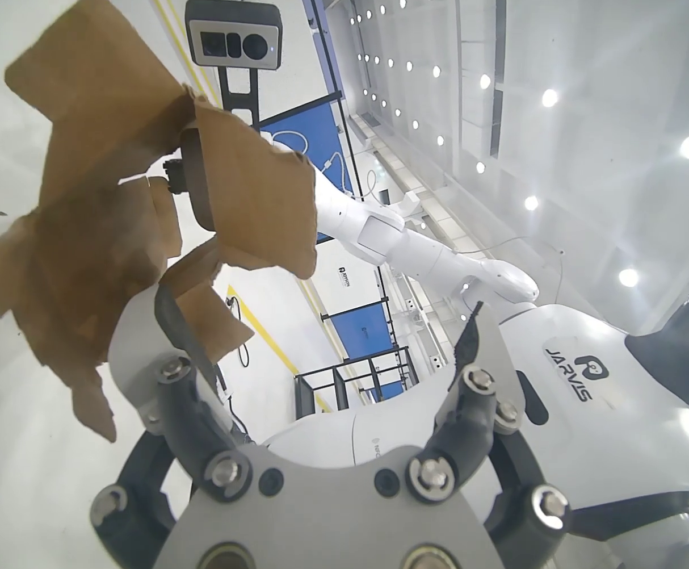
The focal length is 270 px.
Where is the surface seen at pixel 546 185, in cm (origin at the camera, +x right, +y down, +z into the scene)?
(290.7, -141.5, 390.9)

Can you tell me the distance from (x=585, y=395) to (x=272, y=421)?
74.72 inches

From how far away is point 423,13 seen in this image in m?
4.681

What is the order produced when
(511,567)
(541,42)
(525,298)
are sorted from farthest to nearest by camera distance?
(541,42)
(525,298)
(511,567)

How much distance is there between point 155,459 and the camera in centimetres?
6.6

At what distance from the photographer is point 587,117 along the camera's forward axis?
3.069m

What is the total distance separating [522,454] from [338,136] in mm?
3059

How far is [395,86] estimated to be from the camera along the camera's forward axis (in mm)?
6237

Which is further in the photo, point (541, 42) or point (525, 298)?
point (541, 42)

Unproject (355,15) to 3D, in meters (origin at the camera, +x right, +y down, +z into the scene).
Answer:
(0.246, -5.668, 5.537)

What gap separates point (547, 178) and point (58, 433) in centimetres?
506.1

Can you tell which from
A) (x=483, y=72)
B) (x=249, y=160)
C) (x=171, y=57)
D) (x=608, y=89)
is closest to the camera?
(x=249, y=160)

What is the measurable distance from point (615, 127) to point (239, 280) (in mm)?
4181

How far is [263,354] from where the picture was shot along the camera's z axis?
79.09 inches

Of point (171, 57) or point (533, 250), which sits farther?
point (533, 250)

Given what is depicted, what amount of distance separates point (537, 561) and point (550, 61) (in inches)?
191.68

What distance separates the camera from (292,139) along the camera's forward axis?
8.710 ft

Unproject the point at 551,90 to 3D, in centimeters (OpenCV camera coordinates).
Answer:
(259.7, -242.3, 331.4)

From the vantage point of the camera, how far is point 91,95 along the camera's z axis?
0.223ft

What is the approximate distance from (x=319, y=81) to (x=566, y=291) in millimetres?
4452

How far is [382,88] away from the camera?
643.0 cm

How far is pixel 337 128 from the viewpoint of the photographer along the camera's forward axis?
8.840 ft

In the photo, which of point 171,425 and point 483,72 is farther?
point 483,72
